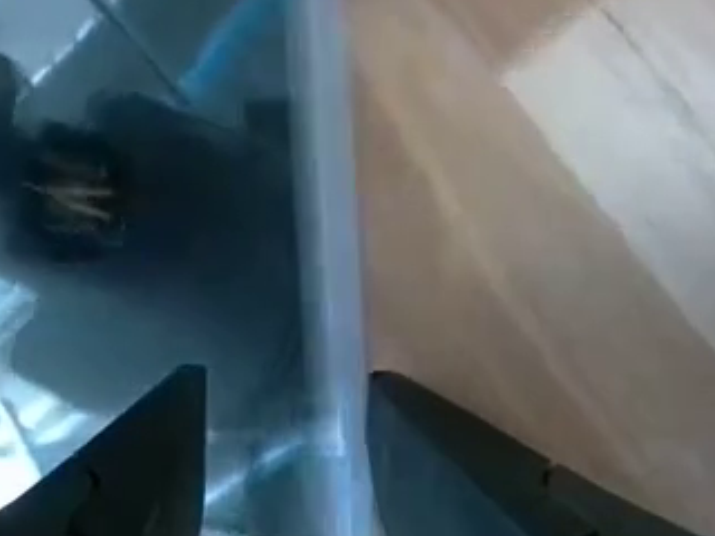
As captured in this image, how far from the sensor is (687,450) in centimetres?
9.9

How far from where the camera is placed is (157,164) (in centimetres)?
13.7

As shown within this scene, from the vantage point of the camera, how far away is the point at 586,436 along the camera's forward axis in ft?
0.34

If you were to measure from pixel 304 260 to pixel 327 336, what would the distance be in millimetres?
13

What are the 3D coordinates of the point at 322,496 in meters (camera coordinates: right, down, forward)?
(-0.006, 0.038, 0.121)

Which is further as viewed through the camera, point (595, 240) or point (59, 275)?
point (59, 275)

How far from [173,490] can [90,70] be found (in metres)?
0.11

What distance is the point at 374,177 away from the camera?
121mm

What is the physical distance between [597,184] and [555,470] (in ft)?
0.14

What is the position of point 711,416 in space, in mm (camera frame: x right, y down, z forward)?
(43, 19, 98)

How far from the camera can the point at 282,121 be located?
0.12 metres

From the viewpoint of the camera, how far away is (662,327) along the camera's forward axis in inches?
3.97

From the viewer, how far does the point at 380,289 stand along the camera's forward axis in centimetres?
12.0

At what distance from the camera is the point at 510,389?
110 mm

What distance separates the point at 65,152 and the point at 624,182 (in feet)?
0.36

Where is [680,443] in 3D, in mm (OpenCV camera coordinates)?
(40, 22, 99)

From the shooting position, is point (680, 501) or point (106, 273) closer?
point (680, 501)

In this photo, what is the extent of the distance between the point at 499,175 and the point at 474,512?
54mm

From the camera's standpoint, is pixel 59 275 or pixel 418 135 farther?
pixel 59 275

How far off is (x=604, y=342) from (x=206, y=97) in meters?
0.08

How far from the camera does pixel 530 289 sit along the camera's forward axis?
0.11m
